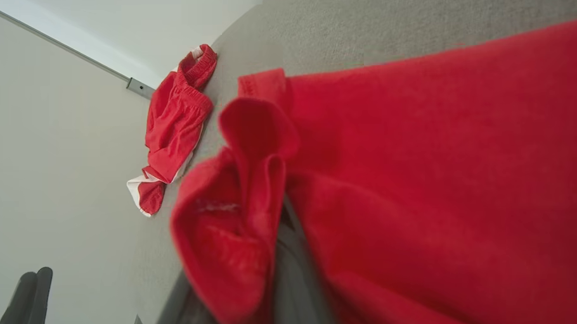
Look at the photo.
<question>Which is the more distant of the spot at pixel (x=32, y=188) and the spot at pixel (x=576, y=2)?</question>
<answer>spot at pixel (x=32, y=188)</answer>
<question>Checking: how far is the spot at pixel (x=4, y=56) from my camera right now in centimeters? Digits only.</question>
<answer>77.4</answer>
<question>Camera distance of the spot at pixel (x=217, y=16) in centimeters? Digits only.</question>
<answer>68.5</answer>
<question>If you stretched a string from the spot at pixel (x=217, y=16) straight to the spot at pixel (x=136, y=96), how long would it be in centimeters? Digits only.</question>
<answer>51.0</answer>
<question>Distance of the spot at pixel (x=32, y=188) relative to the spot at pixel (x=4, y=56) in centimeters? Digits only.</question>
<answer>38.4</answer>
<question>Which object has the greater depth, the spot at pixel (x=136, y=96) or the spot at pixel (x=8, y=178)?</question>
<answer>spot at pixel (x=136, y=96)</answer>
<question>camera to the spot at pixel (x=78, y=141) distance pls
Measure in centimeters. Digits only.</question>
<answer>89.7</answer>
